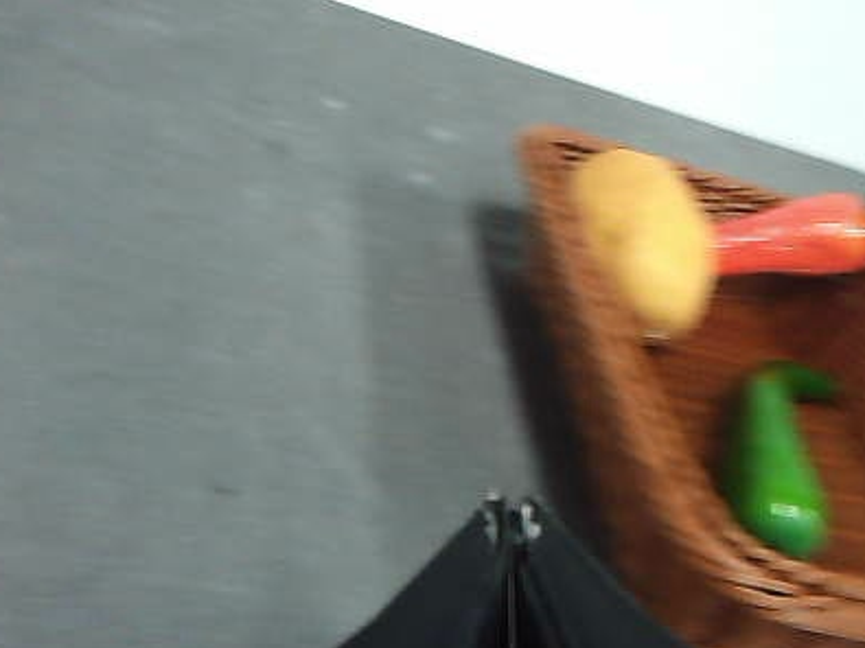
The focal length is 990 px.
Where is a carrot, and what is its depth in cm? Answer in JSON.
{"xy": [793, 233], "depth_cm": 46.9}
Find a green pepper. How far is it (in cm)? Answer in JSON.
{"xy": [769, 460], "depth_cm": 34.1}
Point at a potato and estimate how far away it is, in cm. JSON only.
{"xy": [644, 237], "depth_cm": 39.6}
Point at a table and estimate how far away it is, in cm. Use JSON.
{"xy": [121, 307], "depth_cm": 34.2}
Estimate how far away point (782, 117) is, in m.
0.826
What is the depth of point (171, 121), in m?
0.470
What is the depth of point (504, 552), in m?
0.112
